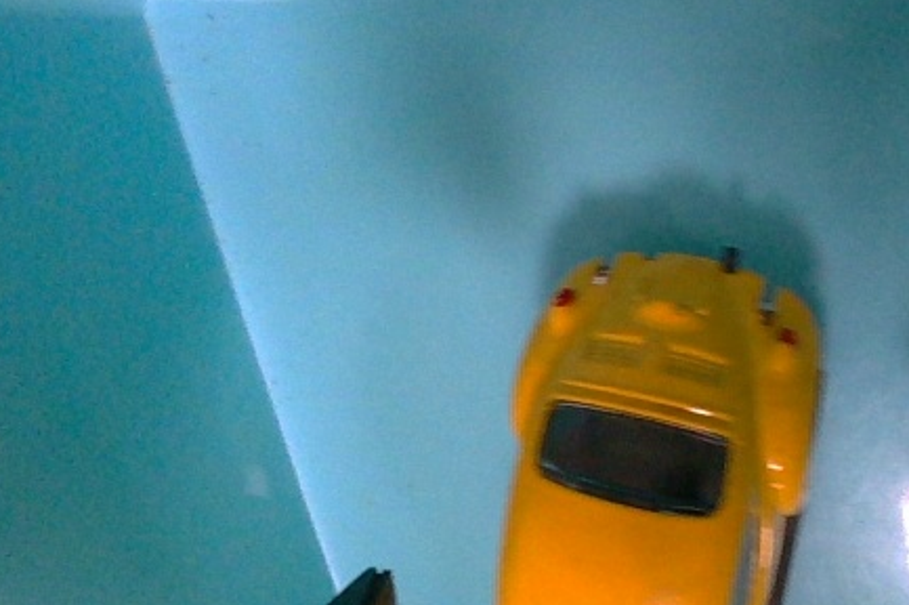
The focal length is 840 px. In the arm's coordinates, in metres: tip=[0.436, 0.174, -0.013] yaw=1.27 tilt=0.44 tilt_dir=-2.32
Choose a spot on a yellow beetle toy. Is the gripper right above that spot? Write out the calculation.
Yellow beetle toy: at (656, 524)
Going straight down, the gripper lands at: (674, 534)
Offset right in the picture ≈ -0.003 m
Offset up in the picture ≈ 0.000 m
Picture right, in the arm's axes = (cos(yaw), sin(yaw)) = (cos(1.27), sin(1.27)) = (0.296, 0.955)
Picture up, in the arm's axes = (-sin(yaw), cos(yaw)) = (-0.955, 0.296)
Move = offset right × picture right + offset up × picture up = -0.003 × (0.296, 0.955) + 0.000 × (-0.955, 0.296) = (-0.001, -0.003) m
New position = tip + move = (0.436, 0.174) + (-0.001, -0.003) = (0.435, 0.171) m
Distance to move = √((-0.001)² + (-0.003)²) = 0.003 m
Lined up (within 0.02 m)? 0.003 < 0.02, so yes
